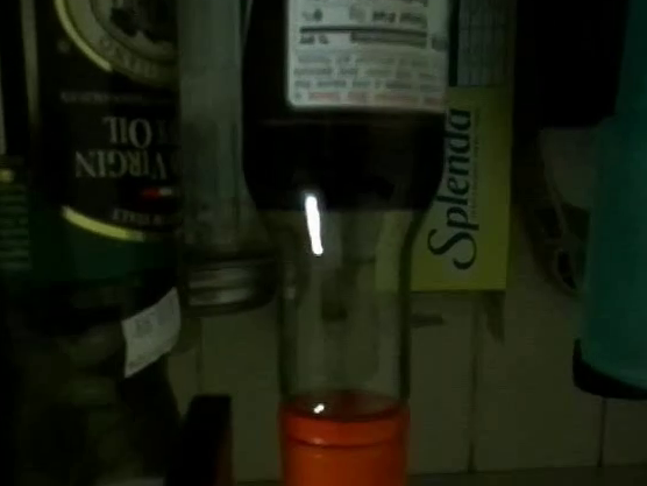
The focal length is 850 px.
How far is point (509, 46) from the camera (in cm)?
38.7
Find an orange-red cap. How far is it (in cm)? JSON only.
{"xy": [342, 439], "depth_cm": 19.7}
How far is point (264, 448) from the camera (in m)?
0.527
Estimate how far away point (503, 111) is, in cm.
39.4
